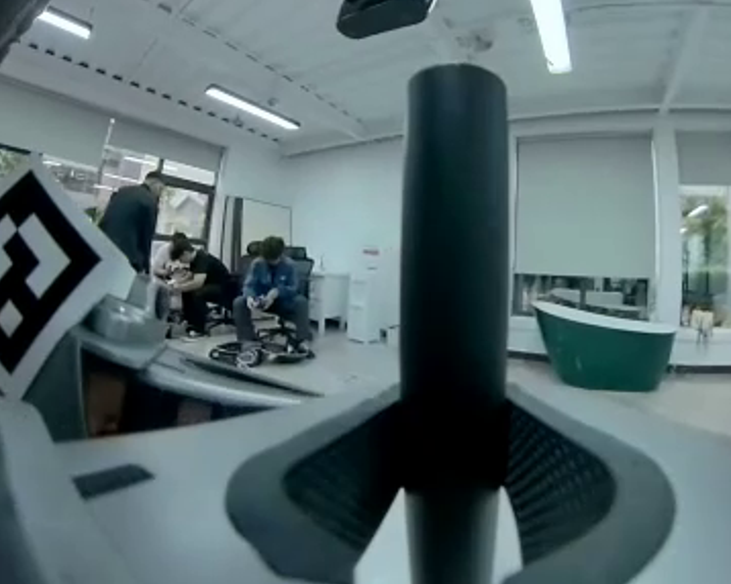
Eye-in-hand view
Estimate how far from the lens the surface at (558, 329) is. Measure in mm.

2145

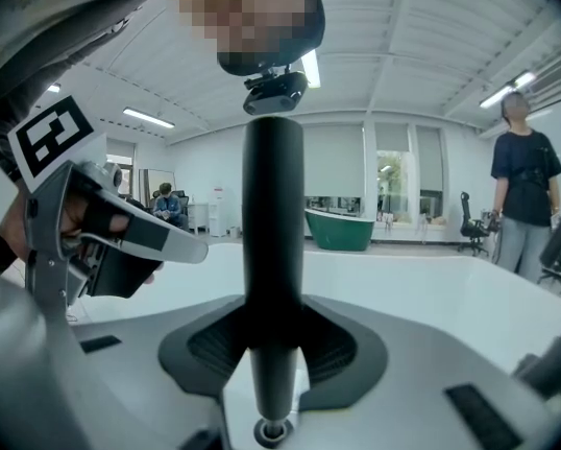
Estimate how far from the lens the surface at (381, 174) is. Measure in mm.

2782

